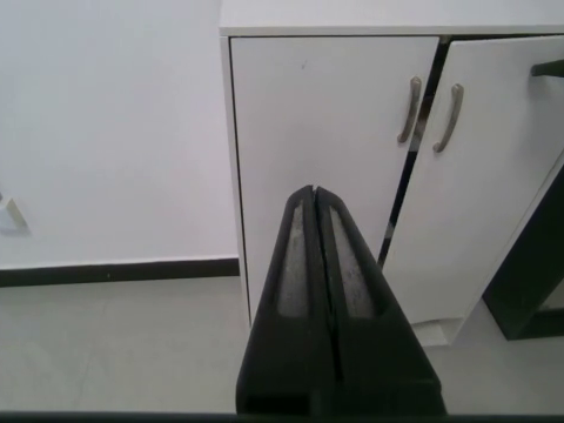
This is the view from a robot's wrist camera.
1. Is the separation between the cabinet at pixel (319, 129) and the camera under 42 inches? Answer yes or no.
Yes
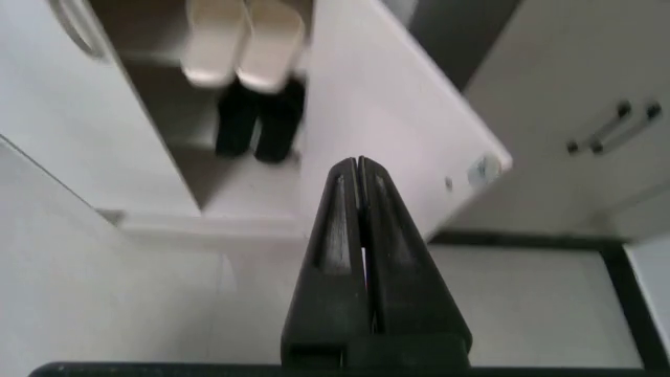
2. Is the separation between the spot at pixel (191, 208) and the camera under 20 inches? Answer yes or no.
No
